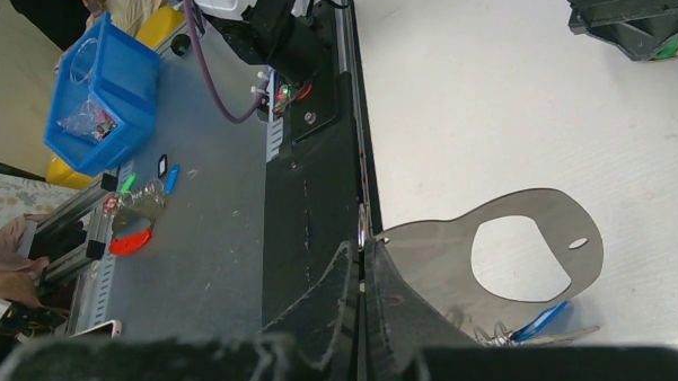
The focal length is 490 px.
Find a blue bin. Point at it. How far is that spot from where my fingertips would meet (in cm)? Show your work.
Where the fingertips would meet: pixel (363, 252), depth ≈ 14.9 cm
Blue bin: pixel (112, 79), depth ≈ 77.6 cm
Forward = object depth - fingertip depth = 77.6 - 14.9 = 62.7 cm
Right of the fingertips ≈ -40.8 cm
Down from the fingertips ≈ -20.1 cm
Distance = √(forward² + right² + down²) = √(62.7² + (-40.8)² + (-20.1)²) = 77.5 cm
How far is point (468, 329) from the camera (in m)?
0.34
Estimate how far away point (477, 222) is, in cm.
36.9
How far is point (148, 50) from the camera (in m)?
0.89
